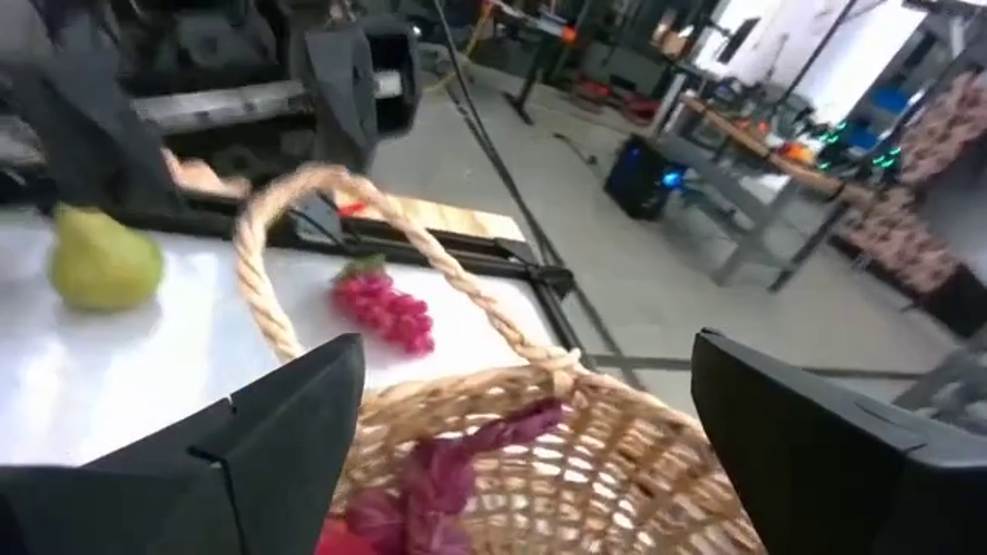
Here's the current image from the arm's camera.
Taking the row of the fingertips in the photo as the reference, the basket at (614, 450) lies below it.
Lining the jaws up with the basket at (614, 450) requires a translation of 7.1 cm right and 17.0 cm down.
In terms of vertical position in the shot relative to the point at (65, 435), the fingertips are further up.
